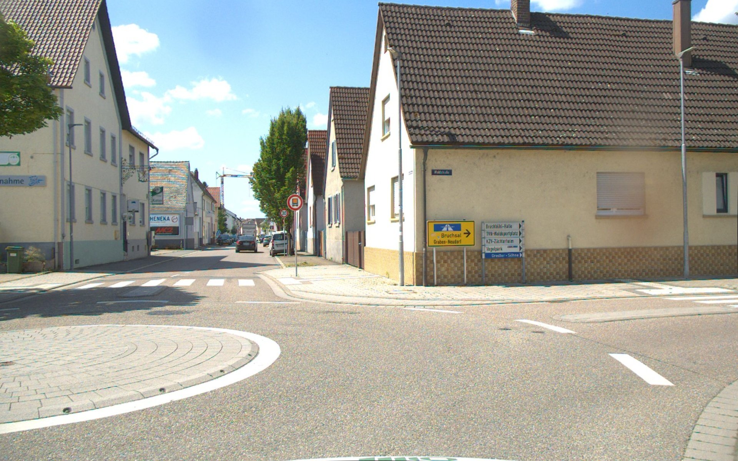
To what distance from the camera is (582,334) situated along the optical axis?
9.07 metres

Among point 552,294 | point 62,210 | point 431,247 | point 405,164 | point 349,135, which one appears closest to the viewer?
point 552,294

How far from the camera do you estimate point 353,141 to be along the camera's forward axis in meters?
32.5

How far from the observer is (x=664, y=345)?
325 inches

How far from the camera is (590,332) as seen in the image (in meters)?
9.20

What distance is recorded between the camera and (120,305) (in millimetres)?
13390

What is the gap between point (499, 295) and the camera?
1512 centimetres

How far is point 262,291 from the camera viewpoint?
17.7 metres

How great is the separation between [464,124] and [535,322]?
348 inches

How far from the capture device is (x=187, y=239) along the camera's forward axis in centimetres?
6637

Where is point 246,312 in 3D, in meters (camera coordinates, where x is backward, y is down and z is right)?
(-12.23, 1.60, -2.53)

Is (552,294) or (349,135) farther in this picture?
(349,135)

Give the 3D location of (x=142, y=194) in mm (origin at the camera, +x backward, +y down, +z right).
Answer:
(-44852, -2188, -16795)

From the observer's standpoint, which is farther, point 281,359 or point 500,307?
point 500,307

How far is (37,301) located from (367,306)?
8.69 meters

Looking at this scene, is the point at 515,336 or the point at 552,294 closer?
the point at 515,336

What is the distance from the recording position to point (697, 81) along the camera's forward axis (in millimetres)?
21345

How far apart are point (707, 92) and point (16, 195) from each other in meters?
28.1

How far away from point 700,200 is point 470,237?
770cm

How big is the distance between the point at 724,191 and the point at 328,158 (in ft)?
73.6

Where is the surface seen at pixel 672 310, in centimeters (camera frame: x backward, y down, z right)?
(-1134, 145, 543)

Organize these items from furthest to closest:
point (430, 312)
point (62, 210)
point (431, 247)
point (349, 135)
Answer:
point (349, 135)
point (62, 210)
point (431, 247)
point (430, 312)

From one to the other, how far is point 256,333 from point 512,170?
11.0m
